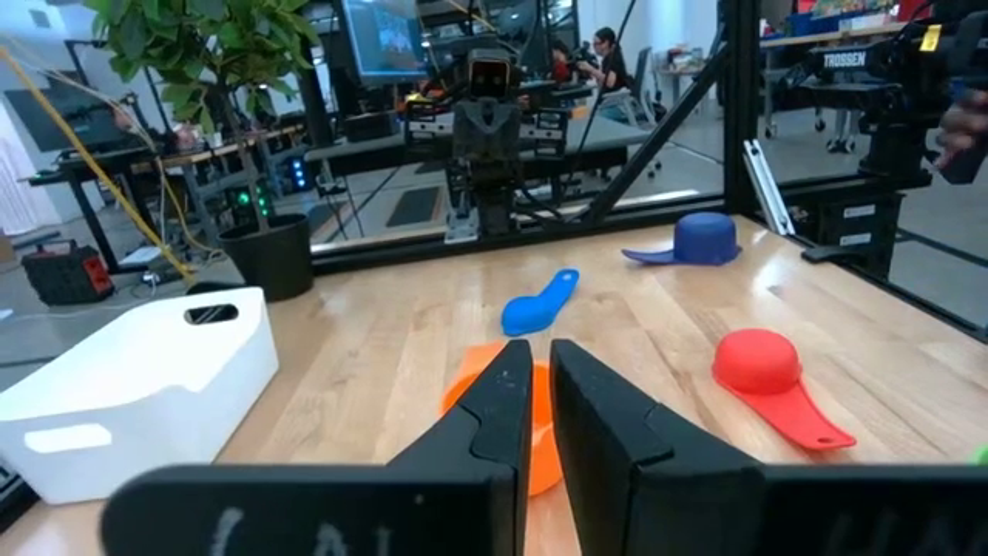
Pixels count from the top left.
- In the wrist camera image, what side-to-side and up-down translation aligns the tool tip with the orange cup @ (544, 465) in centimeters? No need to be exact.
- Right: 2 cm / down: 16 cm
